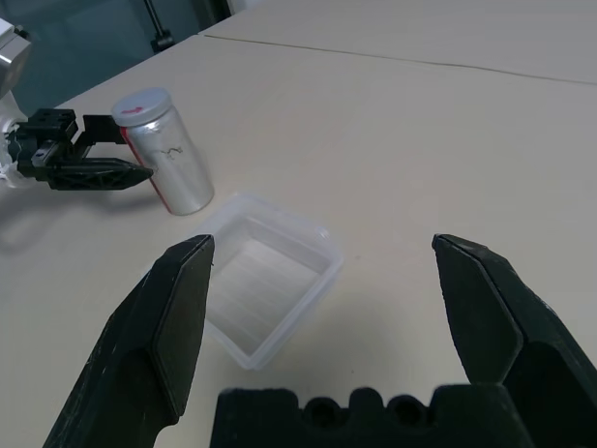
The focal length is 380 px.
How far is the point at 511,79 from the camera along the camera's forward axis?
18.02 inches

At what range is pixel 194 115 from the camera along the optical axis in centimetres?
57.3

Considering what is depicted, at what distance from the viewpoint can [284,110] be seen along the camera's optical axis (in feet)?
1.706

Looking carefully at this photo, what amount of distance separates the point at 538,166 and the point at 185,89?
55.5cm

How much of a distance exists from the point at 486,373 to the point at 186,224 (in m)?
0.336

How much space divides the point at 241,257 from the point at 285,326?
9.1 cm

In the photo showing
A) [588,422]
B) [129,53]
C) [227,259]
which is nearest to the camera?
[588,422]

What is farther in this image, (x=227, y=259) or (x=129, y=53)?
(x=129, y=53)

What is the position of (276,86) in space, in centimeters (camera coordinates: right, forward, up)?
(-3.4, 58.8, 21.2)

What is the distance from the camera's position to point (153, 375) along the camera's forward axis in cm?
8.0

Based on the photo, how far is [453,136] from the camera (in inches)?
15.71

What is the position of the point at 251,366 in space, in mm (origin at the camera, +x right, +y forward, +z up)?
(-32, 252, -94)

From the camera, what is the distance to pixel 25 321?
1.080 feet

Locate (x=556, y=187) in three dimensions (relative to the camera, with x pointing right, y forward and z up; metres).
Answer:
(0.216, 0.319, 0.031)

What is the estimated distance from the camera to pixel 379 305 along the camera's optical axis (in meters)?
0.272

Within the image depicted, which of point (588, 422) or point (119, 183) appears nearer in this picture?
point (588, 422)

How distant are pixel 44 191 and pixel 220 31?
0.601 meters

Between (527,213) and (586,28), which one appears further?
(586,28)

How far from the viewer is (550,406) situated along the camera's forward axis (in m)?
0.072

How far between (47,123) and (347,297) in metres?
0.307

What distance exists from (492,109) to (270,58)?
1.366ft

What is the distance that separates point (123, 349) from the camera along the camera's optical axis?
7.5cm

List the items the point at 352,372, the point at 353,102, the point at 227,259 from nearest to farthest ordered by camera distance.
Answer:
the point at 352,372
the point at 227,259
the point at 353,102
